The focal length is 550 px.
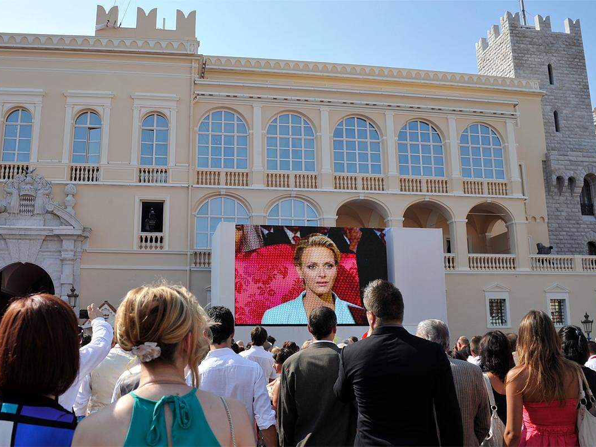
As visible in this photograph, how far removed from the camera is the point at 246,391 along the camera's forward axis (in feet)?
13.5

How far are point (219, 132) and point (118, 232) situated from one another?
220 inches

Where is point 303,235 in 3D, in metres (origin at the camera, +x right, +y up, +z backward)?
(0.17, -0.41, -18.89)

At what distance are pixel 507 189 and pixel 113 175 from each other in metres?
16.1

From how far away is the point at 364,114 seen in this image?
75.5 ft

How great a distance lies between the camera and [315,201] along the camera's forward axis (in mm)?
21648

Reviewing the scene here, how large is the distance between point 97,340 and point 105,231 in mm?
17568

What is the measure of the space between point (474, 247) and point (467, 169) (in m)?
4.46

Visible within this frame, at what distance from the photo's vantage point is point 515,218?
23.3 metres

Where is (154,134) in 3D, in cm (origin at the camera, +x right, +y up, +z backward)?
(-560, 345, -2138)

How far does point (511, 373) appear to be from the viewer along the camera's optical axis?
12.4 feet

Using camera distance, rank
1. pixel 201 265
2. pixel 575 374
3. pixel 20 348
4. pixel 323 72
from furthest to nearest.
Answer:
pixel 323 72 > pixel 201 265 > pixel 575 374 > pixel 20 348

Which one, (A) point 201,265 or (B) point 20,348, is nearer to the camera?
(B) point 20,348

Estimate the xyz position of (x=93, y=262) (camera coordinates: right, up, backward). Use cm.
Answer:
(-742, -143, -1982)

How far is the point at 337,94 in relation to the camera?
23.0m

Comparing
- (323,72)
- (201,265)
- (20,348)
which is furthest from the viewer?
(323,72)

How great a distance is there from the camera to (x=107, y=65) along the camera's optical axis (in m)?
21.5

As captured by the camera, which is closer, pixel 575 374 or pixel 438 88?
pixel 575 374

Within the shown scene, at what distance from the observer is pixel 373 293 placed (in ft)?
12.1

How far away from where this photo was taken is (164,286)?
7.91ft

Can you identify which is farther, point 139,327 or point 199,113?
point 199,113

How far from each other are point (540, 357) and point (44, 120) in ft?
69.0

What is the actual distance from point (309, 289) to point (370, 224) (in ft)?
22.6
